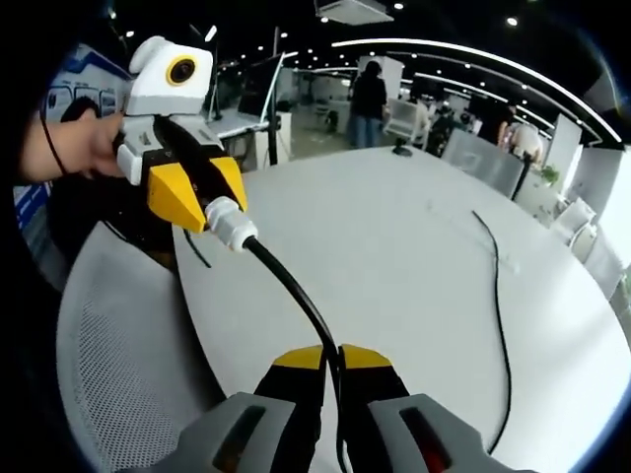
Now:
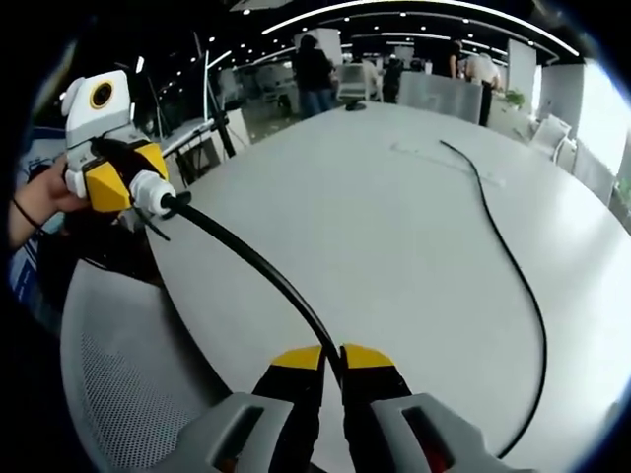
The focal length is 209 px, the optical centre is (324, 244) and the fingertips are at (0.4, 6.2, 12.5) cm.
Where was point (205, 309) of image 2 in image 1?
[218, 316]
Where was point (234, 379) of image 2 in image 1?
[230, 383]
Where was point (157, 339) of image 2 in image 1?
[160, 326]
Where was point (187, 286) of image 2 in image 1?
[204, 286]
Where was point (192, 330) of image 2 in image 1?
[198, 329]
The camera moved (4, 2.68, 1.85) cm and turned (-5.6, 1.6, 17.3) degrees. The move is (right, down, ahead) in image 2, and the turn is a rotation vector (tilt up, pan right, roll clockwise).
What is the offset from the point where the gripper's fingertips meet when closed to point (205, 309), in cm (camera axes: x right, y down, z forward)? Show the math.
Match in image 1: (218, 316)
Lens distortion: too large to triangulate
Estimated depth ≈ 24.4 cm
Right of the camera ≈ -16.4 cm
Down from the camera ≈ 9.0 cm
Offset = (right, down, depth) − fingertips = (-16.4, 9.0, 24.4) − (0.4, 6.2, 12.5) = (-16.8, 2.8, 11.9) cm
If I closed now, would that point be between the fingertips? no
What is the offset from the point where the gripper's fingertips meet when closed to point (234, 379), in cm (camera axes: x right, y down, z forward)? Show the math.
Match in image 1: (230, 383)
Lens distortion: too large to triangulate
Estimated depth ≈ 17.9 cm
Right of the camera ≈ -10.0 cm
Down from the camera ≈ 15.0 cm
Offset = (right, down, depth) − fingertips = (-10.0, 15.0, 17.9) − (0.4, 6.2, 12.5) = (-10.4, 8.8, 5.4) cm
If I closed now, would that point be between the fingertips? no
